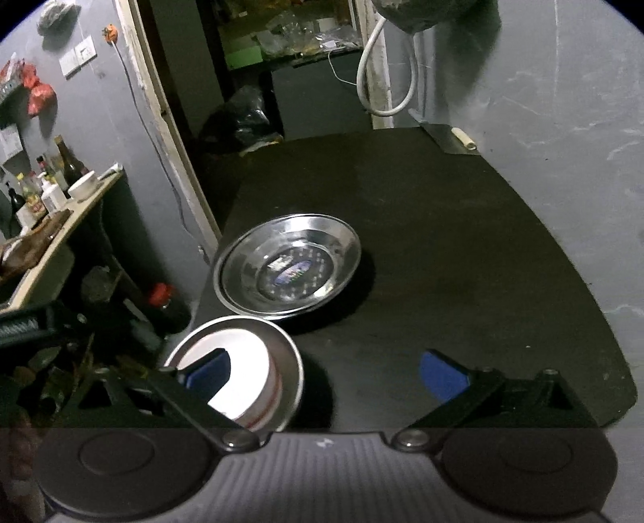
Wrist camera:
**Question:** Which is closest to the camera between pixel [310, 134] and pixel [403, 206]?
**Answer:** Pixel [403, 206]

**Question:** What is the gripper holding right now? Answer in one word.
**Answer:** Nothing

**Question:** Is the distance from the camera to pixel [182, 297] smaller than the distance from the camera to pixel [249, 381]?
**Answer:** No

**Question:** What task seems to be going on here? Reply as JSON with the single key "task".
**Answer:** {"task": "handling or arranging metal dishes on a table"}

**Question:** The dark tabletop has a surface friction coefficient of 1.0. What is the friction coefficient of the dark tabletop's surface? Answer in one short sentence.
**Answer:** The dark tabletop's friction coefficient is 1.0.

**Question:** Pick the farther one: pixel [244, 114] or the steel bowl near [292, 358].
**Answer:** Pixel [244, 114]

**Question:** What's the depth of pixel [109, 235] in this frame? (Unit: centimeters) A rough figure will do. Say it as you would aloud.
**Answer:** One hundred seven centimetres

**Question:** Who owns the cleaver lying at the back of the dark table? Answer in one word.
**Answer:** Unknown

